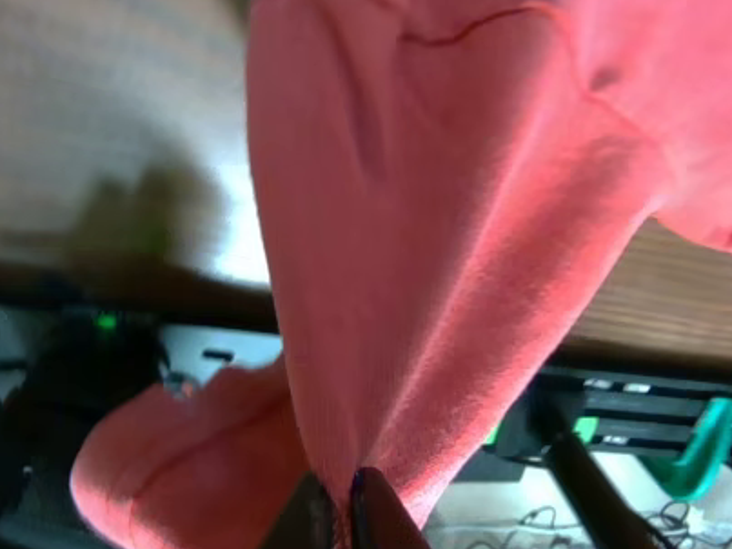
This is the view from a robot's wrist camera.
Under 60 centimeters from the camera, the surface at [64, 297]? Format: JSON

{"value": true}

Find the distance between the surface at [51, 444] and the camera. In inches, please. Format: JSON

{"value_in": 8.7}

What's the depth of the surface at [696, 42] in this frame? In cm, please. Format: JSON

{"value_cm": 27.6}

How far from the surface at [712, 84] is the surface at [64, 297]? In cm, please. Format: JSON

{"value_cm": 33.4}

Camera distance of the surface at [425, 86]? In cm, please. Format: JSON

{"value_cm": 24.7}

